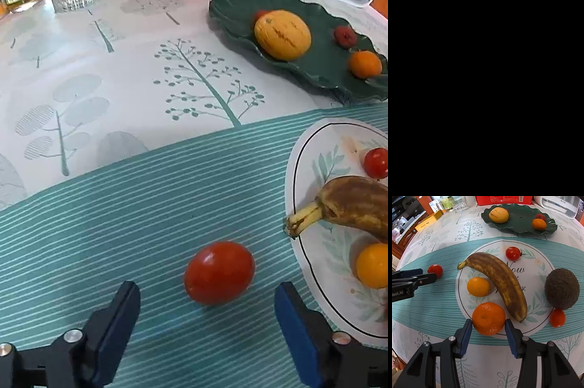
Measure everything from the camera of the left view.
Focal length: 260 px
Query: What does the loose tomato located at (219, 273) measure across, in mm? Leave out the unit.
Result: 36
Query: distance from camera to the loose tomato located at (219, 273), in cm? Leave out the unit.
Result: 12
